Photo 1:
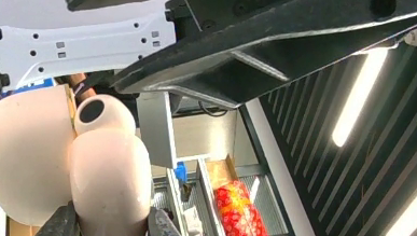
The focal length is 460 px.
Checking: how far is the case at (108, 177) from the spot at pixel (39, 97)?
3 cm
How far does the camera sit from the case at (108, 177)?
12 cm
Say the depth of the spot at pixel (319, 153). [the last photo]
433 cm
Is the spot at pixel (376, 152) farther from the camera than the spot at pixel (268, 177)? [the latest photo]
no
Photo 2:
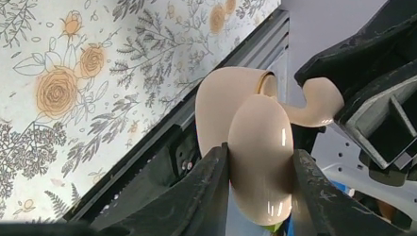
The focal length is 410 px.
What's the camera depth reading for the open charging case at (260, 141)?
13 cm
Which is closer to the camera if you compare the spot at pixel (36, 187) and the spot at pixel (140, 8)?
the spot at pixel (36, 187)
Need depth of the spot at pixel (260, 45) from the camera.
68 cm
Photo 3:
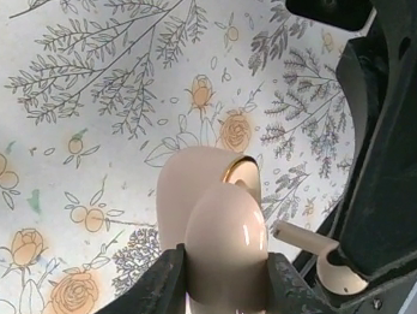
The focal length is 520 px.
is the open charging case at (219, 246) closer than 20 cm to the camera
yes
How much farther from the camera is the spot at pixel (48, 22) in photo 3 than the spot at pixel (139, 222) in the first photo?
14 cm
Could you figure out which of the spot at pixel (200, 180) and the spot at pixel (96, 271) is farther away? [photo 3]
the spot at pixel (96, 271)
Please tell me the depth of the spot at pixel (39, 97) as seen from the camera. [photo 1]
12 cm
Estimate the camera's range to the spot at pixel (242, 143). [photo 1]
484 cm
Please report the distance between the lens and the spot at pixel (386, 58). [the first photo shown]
346 cm
